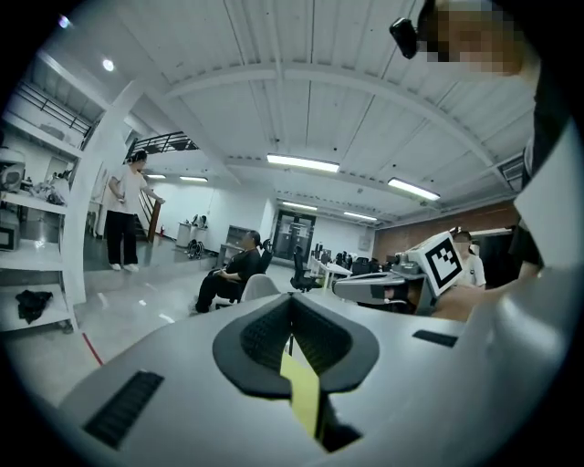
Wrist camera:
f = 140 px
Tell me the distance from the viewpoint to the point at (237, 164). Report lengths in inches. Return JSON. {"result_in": 113.6}
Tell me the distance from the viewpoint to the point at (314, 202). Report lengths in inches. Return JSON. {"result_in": 185.3}
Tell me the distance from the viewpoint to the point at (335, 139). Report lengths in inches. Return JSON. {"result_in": 73.1}
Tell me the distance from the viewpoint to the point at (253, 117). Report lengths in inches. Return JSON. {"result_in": 65.9}
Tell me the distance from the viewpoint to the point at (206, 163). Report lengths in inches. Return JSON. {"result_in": 130.8}
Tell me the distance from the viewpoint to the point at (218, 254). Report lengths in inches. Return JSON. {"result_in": 151.2}
